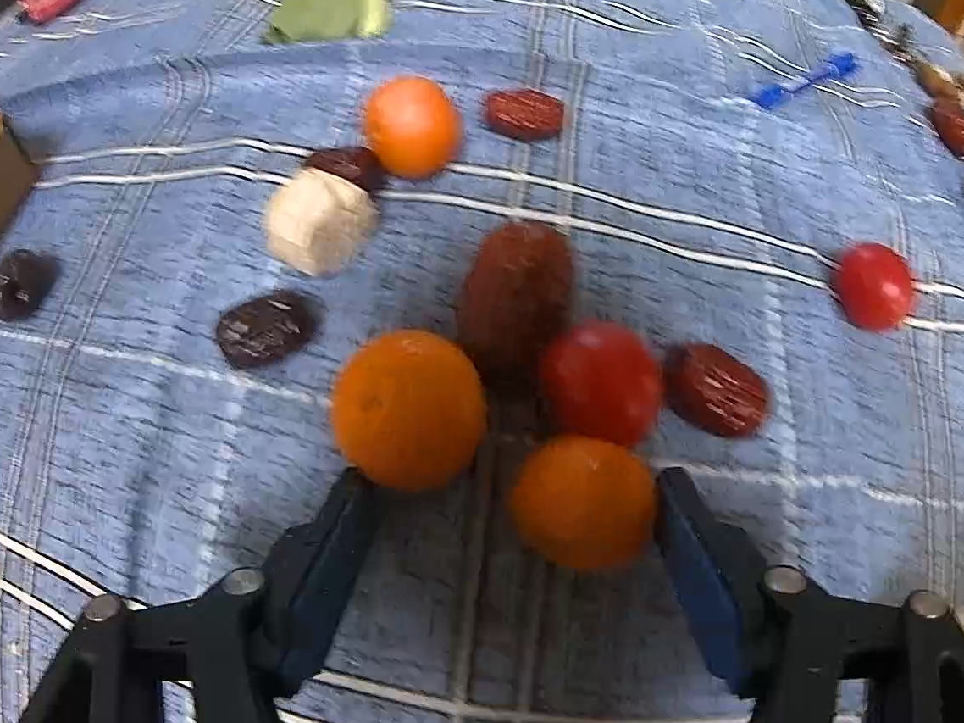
* **the small orange real width (millimetres):** 32
* **distance camera to the tablecloth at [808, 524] (millimetres):** 127
